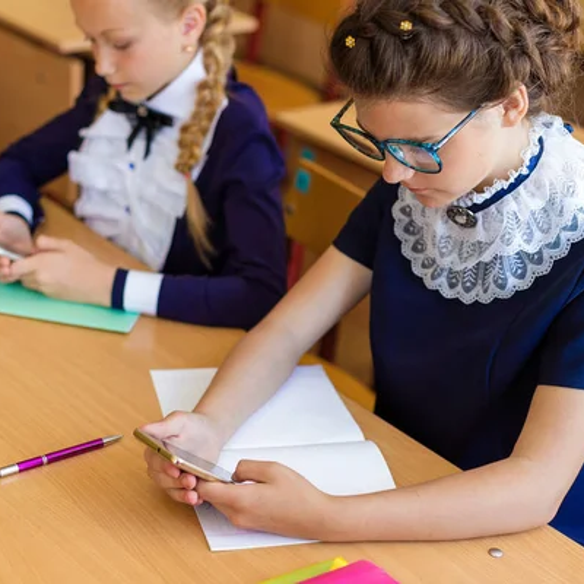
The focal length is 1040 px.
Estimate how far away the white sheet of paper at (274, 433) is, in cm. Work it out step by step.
Opposite edges: (150, 371), (394, 486)
Physical size ~ 32.7 cm
Apparent size = sqrt((394 - 150)**2 + (486 - 371)**2) = 270 px
Depth = focal length * physical size / apparent size = 1040 * 32.7 / 270 = 126.0 cm
